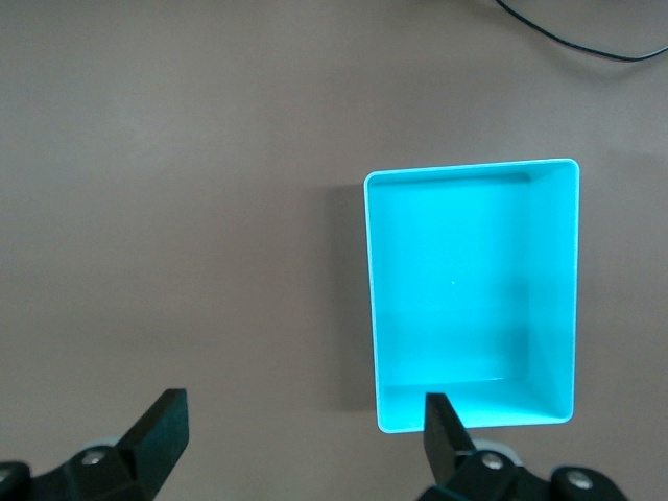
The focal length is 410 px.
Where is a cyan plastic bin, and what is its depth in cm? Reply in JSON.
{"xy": [472, 242], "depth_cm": 56.7}
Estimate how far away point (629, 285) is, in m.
0.573
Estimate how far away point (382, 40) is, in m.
0.530
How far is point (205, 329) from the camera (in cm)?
59.3
